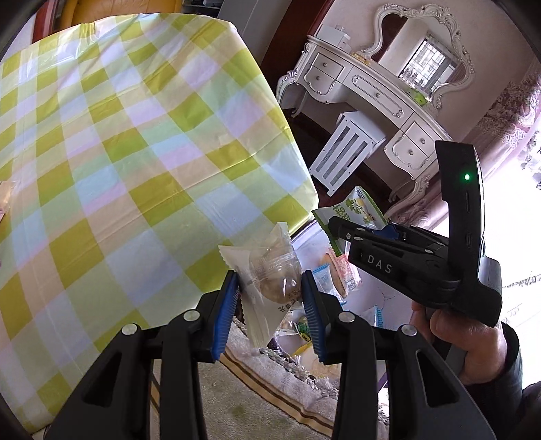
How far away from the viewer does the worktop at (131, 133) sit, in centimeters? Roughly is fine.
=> Roughly 23 cm.
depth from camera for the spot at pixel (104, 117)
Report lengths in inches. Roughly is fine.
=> It's about 9 in away.
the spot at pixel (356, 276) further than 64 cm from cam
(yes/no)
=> no
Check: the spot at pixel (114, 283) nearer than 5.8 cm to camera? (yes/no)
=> no
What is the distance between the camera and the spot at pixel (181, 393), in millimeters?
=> Depth: 39 mm.
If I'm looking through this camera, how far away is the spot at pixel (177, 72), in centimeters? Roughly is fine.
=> Approximately 26 cm.
